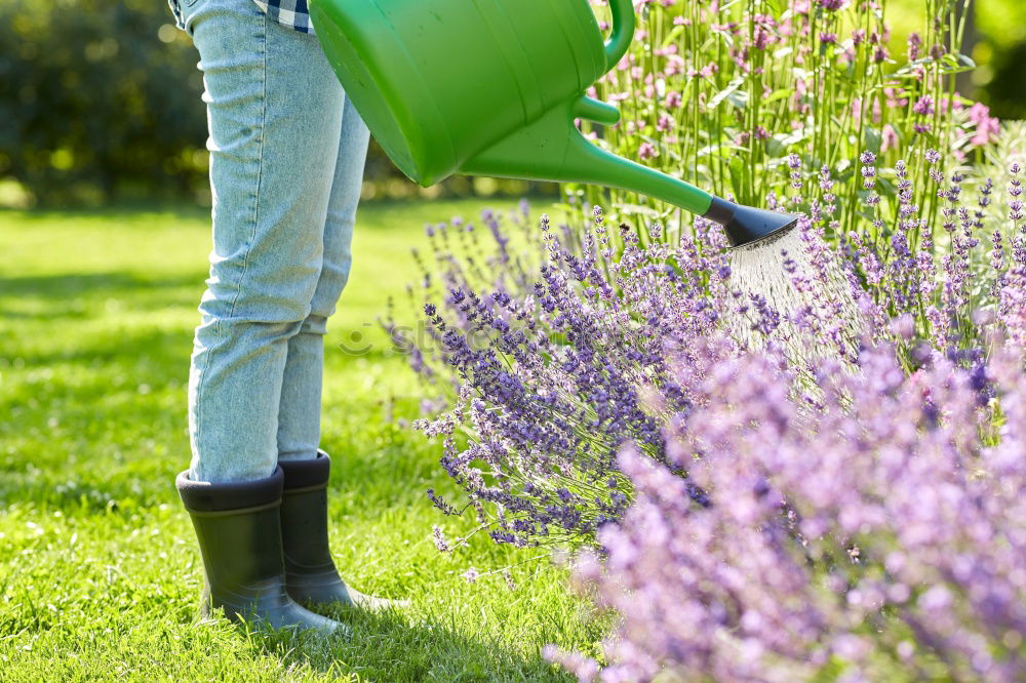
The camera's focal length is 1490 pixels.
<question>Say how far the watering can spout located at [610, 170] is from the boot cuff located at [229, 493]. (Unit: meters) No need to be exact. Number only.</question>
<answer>0.6</answer>
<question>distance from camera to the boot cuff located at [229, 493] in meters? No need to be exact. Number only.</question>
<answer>1.9</answer>
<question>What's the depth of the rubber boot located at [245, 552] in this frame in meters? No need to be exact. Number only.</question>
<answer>2.0</answer>
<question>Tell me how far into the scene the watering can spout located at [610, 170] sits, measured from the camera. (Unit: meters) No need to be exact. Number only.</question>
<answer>1.8</answer>
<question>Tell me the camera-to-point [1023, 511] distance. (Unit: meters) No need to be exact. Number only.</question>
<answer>1.3</answer>
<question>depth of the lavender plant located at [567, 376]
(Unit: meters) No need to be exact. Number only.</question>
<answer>1.9</answer>
